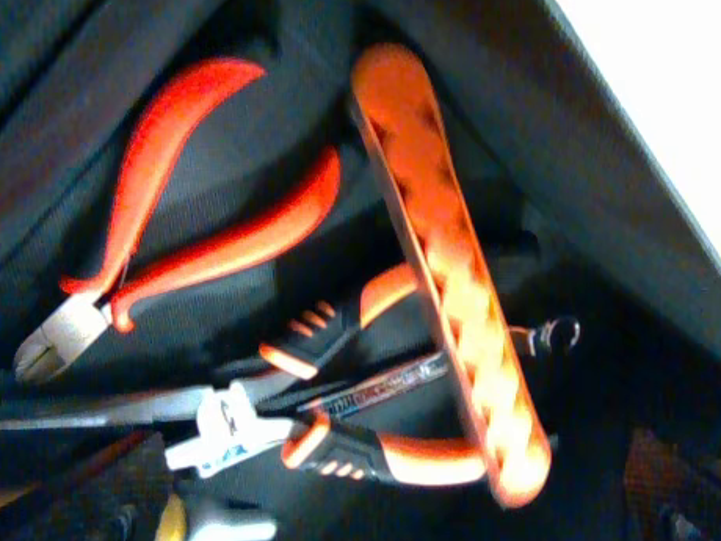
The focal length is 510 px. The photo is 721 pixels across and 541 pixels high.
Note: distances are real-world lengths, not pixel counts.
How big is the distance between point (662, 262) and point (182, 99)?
0.122 m

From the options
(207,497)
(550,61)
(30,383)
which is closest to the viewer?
(550,61)

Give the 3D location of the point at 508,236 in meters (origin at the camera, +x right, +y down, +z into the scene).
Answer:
(0.050, -0.012, 0.167)

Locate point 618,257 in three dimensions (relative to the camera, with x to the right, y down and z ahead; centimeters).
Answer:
(7.5, -0.4, 14.2)

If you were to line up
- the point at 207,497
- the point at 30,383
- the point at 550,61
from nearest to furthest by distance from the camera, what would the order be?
the point at 550,61
the point at 30,383
the point at 207,497

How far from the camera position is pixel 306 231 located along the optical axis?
0.144 meters

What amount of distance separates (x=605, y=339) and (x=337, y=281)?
0.350 ft

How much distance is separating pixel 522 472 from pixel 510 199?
8.5cm

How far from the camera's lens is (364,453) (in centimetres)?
14.8

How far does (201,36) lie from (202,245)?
0.176 feet

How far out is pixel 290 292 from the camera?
0.531 feet

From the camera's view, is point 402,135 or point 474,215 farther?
point 474,215

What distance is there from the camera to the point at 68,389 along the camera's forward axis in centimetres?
15.5

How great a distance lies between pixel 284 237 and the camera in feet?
0.470

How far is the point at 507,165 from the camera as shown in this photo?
0.509ft

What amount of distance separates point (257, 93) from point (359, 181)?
1.47 inches

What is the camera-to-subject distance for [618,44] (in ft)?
0.530

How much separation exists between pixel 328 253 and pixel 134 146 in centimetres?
6.0

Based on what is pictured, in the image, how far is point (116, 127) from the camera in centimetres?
13.2

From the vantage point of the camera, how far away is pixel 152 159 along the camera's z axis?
0.425 feet

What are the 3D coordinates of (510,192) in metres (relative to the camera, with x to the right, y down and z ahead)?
(0.050, -0.026, 0.165)

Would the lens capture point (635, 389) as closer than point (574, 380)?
Yes

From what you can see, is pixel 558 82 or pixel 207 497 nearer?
pixel 558 82
